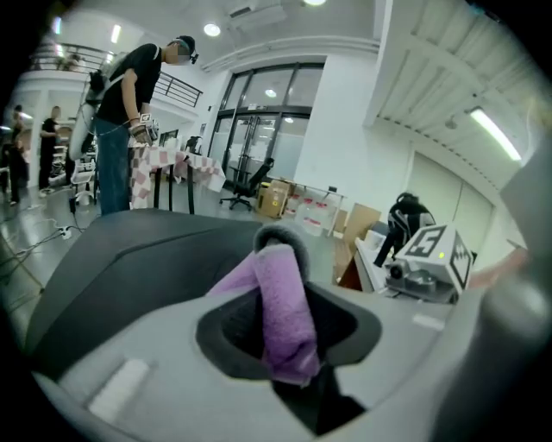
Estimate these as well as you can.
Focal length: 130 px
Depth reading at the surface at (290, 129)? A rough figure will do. 313 cm
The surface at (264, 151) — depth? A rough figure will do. 344 cm
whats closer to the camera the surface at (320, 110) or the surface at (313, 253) the surface at (313, 253)
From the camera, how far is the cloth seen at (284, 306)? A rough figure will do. 7 cm
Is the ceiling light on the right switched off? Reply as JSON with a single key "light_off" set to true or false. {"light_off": false}
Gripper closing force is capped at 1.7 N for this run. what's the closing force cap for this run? 1.7 N
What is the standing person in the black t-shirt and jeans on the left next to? They're next to a table covered with a cloth.
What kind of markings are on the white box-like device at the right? black-and-white square fiducial-style markers
